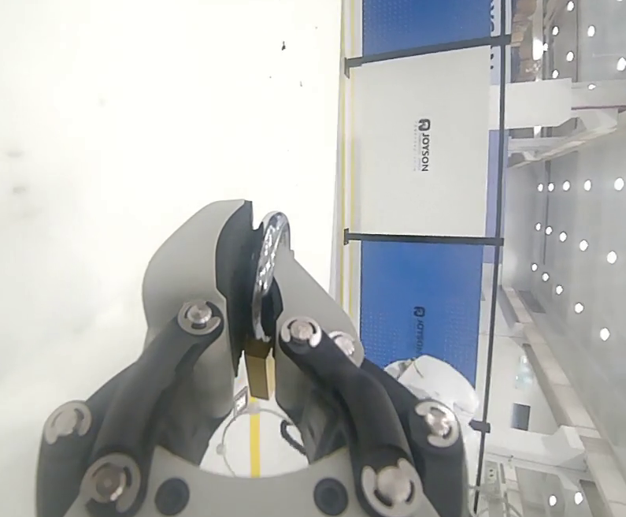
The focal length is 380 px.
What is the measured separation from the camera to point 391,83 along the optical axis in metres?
2.861

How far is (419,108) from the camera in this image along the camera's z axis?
2.823 m

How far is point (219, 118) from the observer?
32.8 centimetres

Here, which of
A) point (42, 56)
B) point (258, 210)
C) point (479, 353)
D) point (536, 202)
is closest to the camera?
point (42, 56)

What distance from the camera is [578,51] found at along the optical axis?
649.9cm

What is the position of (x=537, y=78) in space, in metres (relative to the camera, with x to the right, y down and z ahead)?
(3.892, -3.118, 6.775)

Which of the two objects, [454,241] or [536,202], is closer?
[454,241]

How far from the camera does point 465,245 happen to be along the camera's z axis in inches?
113.87

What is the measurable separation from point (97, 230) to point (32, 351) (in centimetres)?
7.6

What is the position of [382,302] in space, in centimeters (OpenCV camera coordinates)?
(55.9, 35.4, 321.2)

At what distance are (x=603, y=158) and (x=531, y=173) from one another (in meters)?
1.120

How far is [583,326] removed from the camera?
7212mm

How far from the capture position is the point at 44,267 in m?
0.182

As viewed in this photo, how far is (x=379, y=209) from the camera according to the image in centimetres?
308.2

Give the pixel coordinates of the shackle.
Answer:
[272, 252]

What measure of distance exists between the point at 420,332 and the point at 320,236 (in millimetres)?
2663

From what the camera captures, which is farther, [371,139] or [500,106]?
[371,139]

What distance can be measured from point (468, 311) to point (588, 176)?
6.028m
